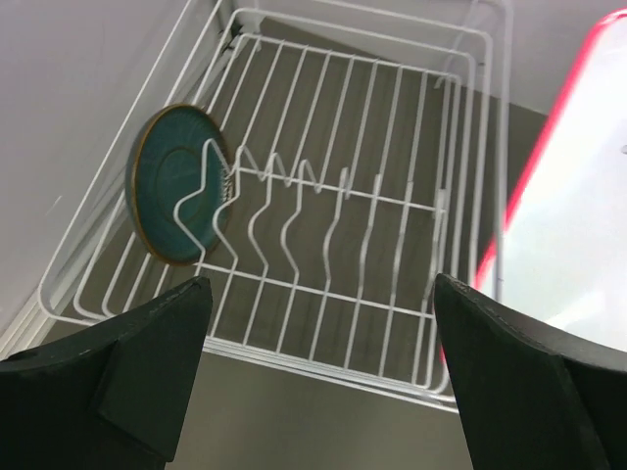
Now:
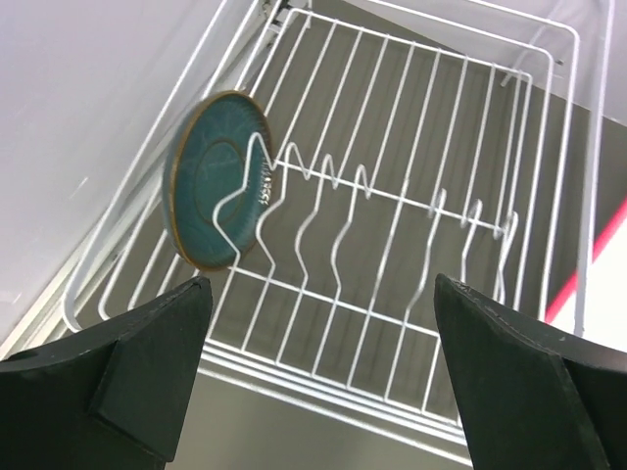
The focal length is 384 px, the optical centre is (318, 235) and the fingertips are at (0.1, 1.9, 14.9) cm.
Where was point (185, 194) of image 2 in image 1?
[147, 196]
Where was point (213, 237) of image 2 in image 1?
[177, 235]
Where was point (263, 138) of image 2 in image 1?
[217, 144]
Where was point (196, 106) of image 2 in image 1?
[150, 118]
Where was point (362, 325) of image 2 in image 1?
[320, 305]
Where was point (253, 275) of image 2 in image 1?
[217, 269]
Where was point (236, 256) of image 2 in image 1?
[201, 253]
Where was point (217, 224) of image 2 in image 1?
[179, 222]
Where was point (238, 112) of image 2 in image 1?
[191, 122]
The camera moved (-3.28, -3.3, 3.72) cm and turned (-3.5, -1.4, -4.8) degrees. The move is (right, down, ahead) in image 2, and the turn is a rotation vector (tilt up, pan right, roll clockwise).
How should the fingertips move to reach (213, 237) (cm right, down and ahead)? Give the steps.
In image 1: (177, 235)
Lens distortion: small
Without the rotation = (177, 235) rotated by (3.5, 1.4, 4.8) degrees = (189, 200)
Disparity in y = 200 - 237 = -37 px
Pixels from centre = 200 - 235 = -35 px
Depth = (focal length * move down - pixels from centre * move ahead) / disparity = (384 * (-3.3) - (-35) * 3.72) / (-37) = (-1267.2 - (-130.2)) / (-37) = -1137 / (-37) = 30.7 cm
Right of the camera = (x - centre x) * depth / focal length = (213 - 318) * 30.7 / 384 = -8.4 cm
Down from the camera = (y - centre y) * depth / focal length = (237 - 235) * 30.7 / 384 = 0.2 cm
Offset = (right, down, depth) - fingertips = (-8.4, 0.2, 30.7) - (0.1, 1.9, 14.9) = (-8.5, -1.7, 15.8) cm
Between the fingers? no
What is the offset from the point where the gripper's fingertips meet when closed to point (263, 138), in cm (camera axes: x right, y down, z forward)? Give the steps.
In image 1: (217, 144)
Lens distortion: small
Without the rotation = (217, 144) rotated by (3.5, 1.4, 4.8) degrees = (234, 112)
Disparity in x = 234 - 263 = -29 px
Pixels from centre = 234 - 318 = -84 px
Depth = (focal length * move right - pixels from centre * move ahead) / disparity = (384 * (-3.28) - (-84) * 3.72) / (-29) = (-1259.52 - (-312.48)) / (-29) = -947.04 / (-29) = 32.7 cm
Right of the camera = (x - centre x) * depth / focal length = (263 - 318) * 32.7 / 384 = -4.7 cm
Down from the camera = (y - centre y) * depth / focal length = (138 - 235) * 32.7 / 384 = -8.3 cm
Offset = (right, down, depth) - fingertips = (-4.7, -8.3, 32.7) - (0.1, 1.9, 14.9) = (-4.8, -10.2, 17.8) cm
Between the fingers? no
